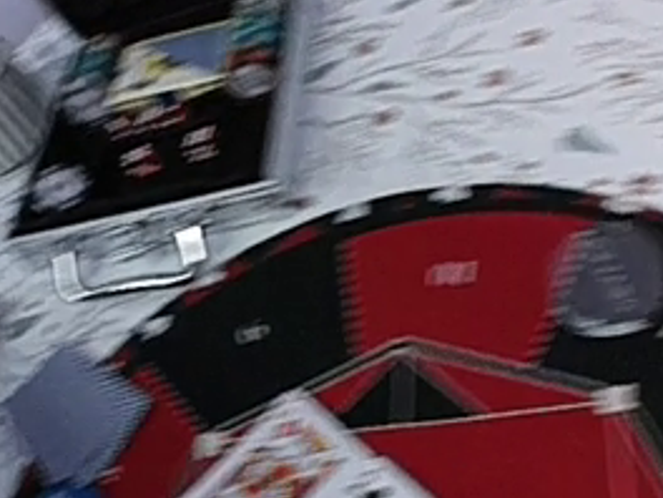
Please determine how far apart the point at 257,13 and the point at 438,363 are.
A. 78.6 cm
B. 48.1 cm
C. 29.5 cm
C.
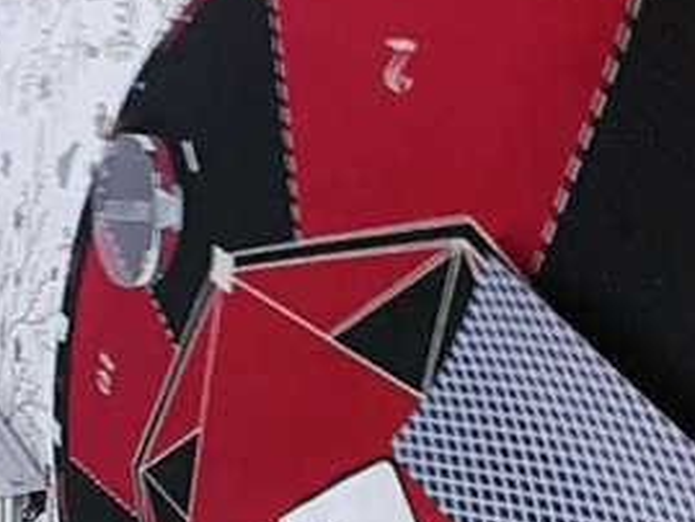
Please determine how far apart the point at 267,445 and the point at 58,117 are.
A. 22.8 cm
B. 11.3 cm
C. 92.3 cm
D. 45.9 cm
A.
